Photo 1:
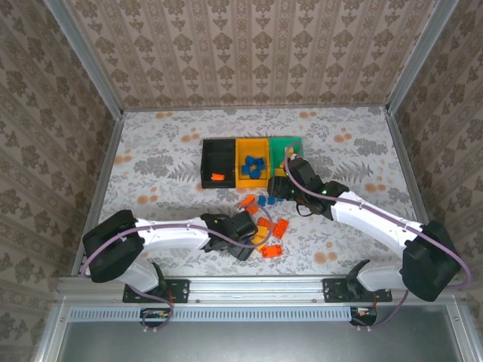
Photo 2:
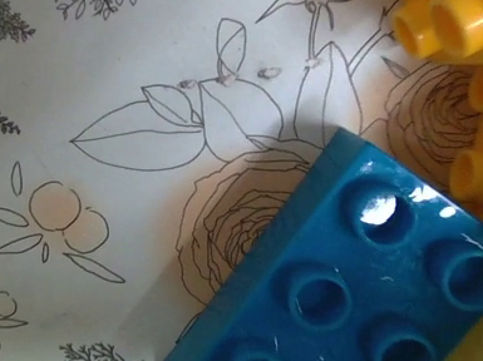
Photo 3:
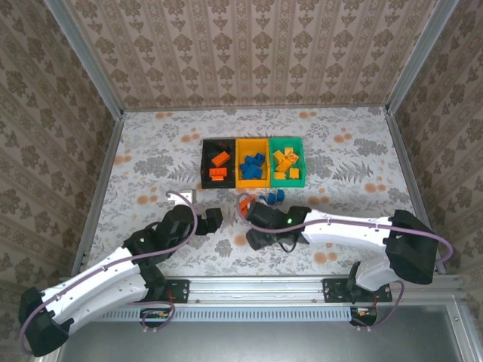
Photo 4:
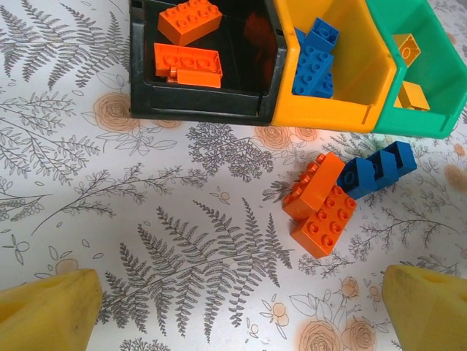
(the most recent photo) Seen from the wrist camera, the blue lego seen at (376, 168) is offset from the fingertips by 14.1cm to the right.
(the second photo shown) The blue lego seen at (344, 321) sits 2.7cm from the gripper's fingertips.
